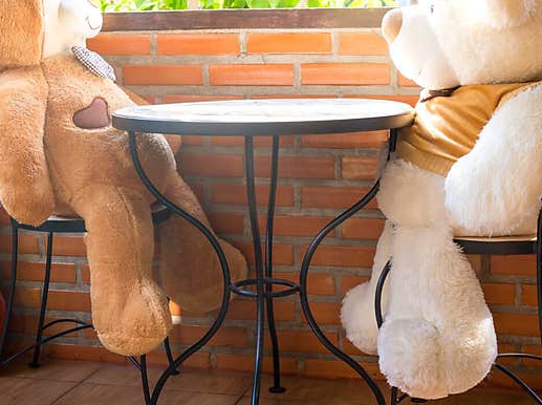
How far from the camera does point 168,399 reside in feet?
8.34

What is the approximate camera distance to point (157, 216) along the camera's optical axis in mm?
2411

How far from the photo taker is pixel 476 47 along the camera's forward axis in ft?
6.77

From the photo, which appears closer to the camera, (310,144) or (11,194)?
(11,194)

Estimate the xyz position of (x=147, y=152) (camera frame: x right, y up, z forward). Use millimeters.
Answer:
(-291, 117, 2400)

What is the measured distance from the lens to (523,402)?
250 cm

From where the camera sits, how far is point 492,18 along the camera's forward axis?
1.99 metres

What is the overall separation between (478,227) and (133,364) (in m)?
1.08

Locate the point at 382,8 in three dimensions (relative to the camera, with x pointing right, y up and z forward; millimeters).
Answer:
(272, 473, 2523)

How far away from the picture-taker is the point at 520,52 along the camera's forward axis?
6.66 feet

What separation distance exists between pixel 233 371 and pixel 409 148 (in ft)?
2.92

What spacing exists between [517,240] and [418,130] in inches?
12.6

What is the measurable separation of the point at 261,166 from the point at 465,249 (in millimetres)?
747

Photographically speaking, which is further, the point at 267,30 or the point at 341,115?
the point at 267,30

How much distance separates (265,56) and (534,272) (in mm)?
863

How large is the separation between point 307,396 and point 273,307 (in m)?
0.26

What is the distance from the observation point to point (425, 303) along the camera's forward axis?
208 cm

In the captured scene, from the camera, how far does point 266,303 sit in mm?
2622

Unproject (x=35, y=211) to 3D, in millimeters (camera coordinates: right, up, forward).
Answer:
(-512, -19, 2211)

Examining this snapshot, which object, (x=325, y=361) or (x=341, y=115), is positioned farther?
(x=325, y=361)

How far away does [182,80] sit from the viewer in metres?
2.67
